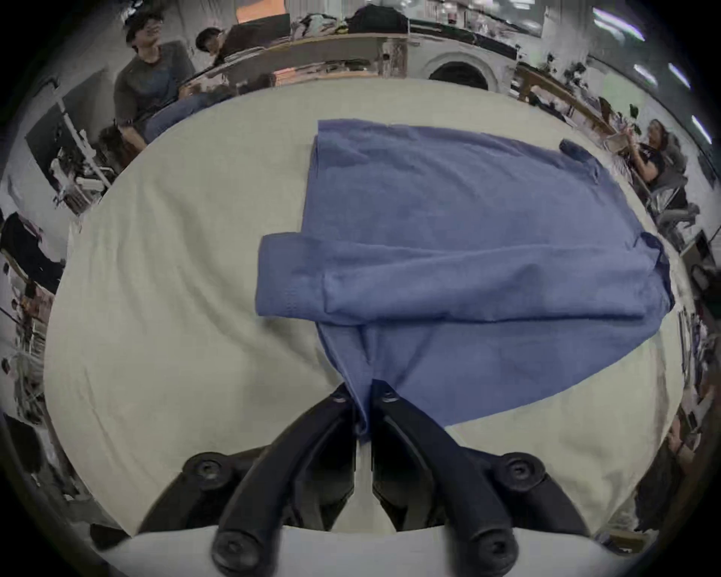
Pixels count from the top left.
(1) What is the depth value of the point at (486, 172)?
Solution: Close to 7.0 in.
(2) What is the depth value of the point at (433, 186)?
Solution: Close to 6.7 in.
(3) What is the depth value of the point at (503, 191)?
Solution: Close to 6.7 in.
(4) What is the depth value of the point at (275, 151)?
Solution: Close to 8.4 in.
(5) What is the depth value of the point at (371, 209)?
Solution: Close to 6.4 in.
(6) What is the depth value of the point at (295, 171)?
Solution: Close to 7.4 in.
